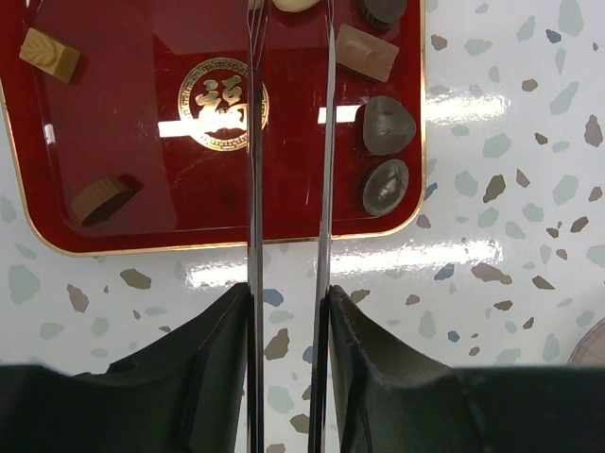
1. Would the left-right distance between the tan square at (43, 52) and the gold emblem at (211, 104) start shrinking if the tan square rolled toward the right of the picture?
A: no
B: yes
B: yes
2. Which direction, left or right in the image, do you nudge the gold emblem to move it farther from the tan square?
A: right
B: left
A: right
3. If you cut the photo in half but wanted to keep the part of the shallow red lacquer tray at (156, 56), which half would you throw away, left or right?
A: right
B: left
A: right
